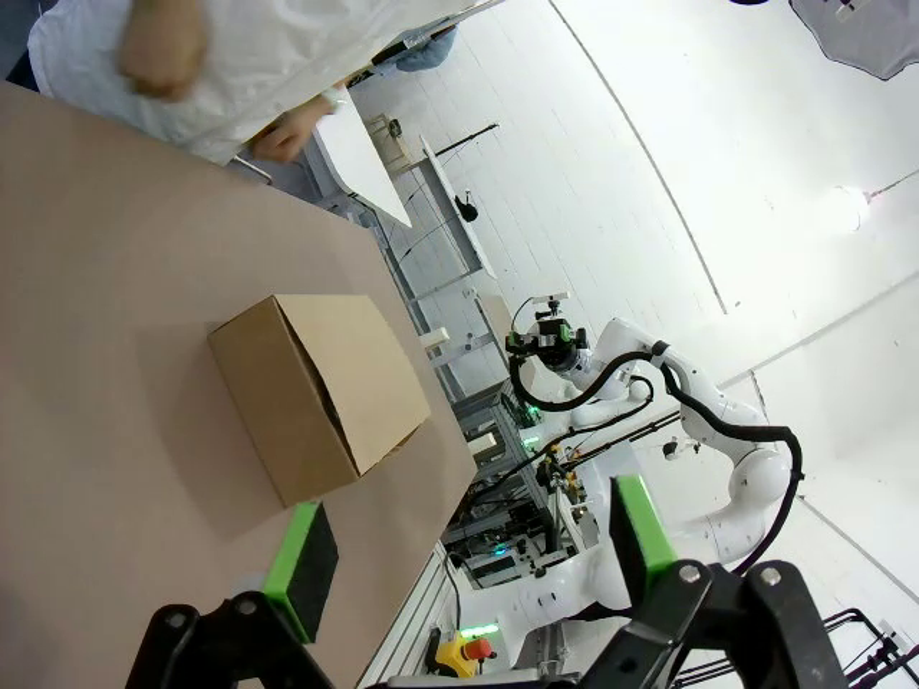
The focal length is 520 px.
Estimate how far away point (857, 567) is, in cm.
279.0
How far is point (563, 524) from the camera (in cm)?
252.3
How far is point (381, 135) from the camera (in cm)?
385.6
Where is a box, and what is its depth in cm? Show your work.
Pixel: (318, 372)
Edges: (278, 296), (365, 471)
Size in the image = sqrt((365 - 278)^2 + (471 - 296)^2) = 195 px
Physical size ≈ 17.3 cm
Distance = focal length * physical size / size in the image = 520 * 17.3 / 195 = 46.1 cm
